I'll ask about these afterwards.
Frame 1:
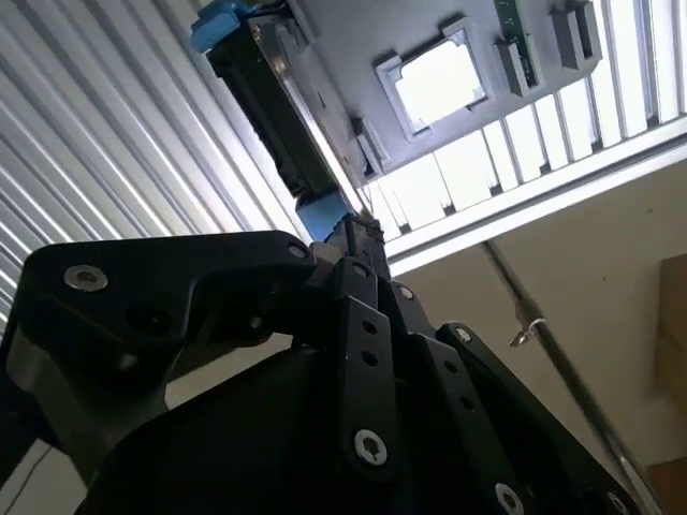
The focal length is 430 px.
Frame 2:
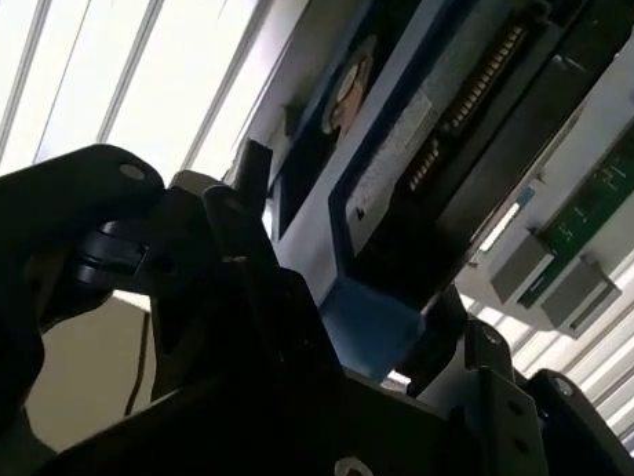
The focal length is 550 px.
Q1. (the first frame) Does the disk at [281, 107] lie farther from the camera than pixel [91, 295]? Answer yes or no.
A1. Yes.

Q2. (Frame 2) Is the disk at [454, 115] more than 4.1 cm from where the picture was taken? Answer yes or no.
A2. Yes.

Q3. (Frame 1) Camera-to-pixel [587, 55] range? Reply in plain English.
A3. 26.1 cm or so.

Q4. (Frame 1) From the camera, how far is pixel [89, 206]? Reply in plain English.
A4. Around 34.8 cm.

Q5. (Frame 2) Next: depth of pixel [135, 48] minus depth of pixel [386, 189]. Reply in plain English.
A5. The gap is 12.8 cm.

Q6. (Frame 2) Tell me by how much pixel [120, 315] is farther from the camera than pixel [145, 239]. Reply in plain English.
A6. Something like 20.5 cm.

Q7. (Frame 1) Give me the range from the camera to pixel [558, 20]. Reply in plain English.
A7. Around 26.2 cm.

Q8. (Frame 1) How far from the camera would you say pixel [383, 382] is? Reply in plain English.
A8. About 8.0 cm from the camera.

